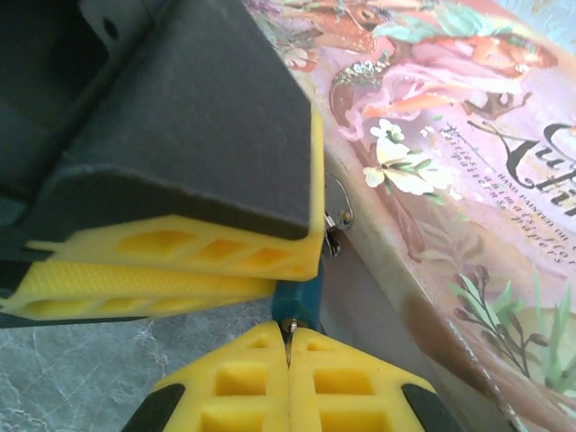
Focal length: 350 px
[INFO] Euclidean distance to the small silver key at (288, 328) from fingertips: 0.6 cm
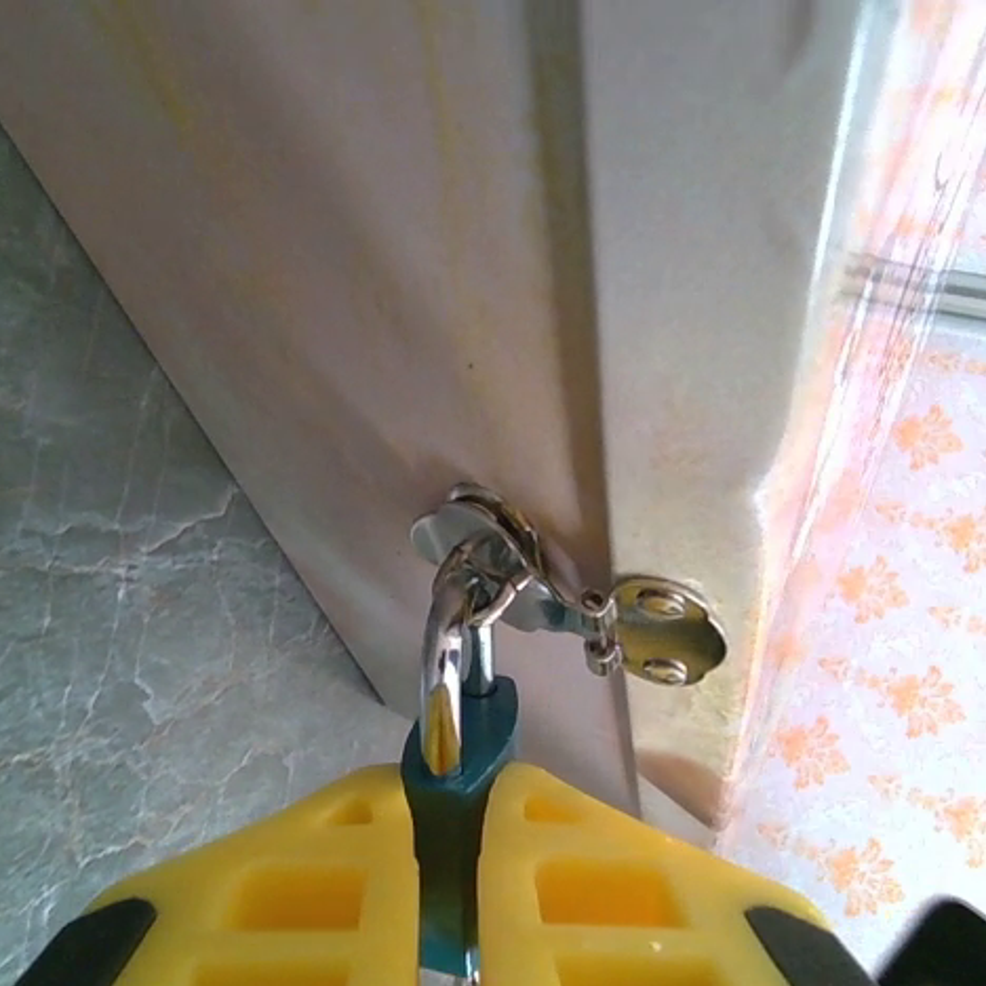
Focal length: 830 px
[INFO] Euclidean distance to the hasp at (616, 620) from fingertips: 3.0 cm
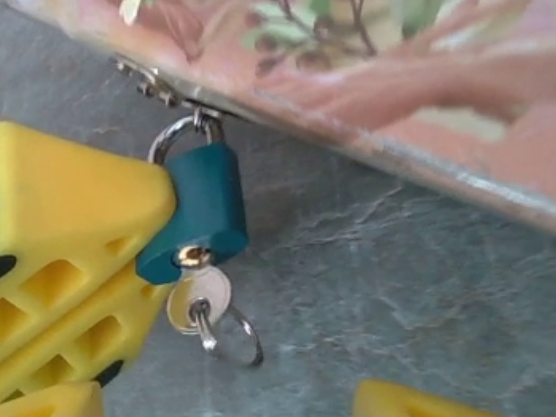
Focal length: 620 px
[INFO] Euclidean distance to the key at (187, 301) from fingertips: 4.3 cm
